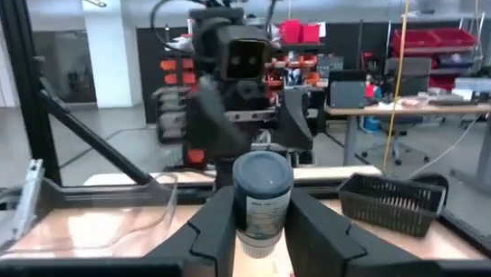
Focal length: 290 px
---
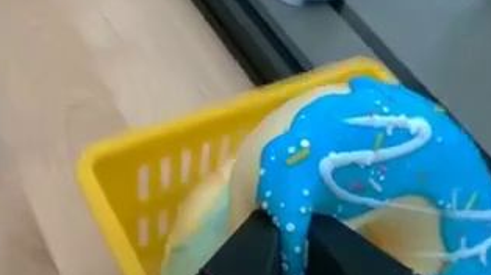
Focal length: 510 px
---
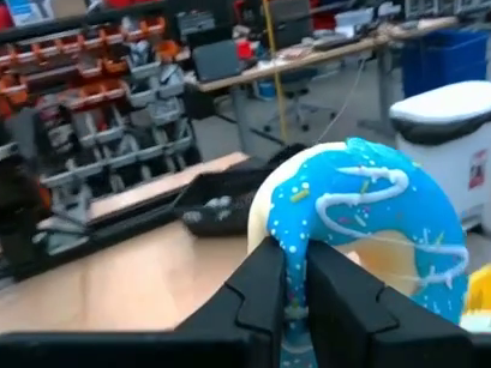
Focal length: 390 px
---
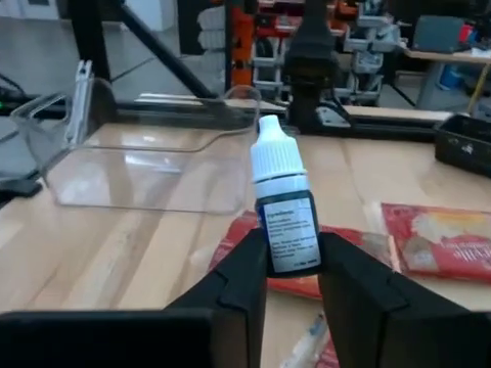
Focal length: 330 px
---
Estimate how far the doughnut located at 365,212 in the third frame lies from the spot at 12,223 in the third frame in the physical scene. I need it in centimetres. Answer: 50.8 centimeters
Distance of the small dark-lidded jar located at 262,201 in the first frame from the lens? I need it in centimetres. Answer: 8.7 centimeters
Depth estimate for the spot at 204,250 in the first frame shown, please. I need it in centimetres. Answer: 6.0 centimeters
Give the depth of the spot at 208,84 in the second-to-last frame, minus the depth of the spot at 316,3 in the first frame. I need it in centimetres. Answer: -253.4 centimeters
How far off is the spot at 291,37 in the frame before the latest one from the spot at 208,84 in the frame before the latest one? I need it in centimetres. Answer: 125.6 centimeters
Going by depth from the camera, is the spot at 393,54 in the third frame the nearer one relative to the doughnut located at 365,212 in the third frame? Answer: no
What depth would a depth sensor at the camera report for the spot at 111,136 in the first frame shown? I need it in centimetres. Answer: 403.8 centimeters
